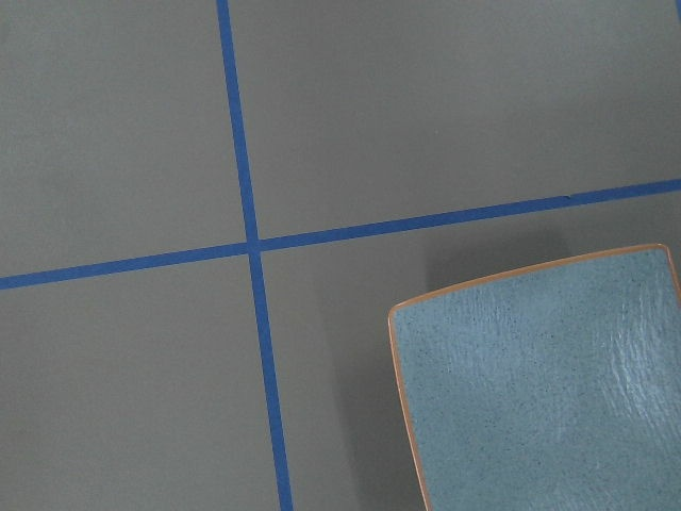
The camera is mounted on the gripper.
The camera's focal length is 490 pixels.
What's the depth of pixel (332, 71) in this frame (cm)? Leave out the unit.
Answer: 43.4
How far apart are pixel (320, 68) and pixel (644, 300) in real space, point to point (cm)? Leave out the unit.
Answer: 31.6
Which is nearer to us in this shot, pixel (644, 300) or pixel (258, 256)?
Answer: pixel (644, 300)
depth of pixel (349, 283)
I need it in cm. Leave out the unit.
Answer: 41.5
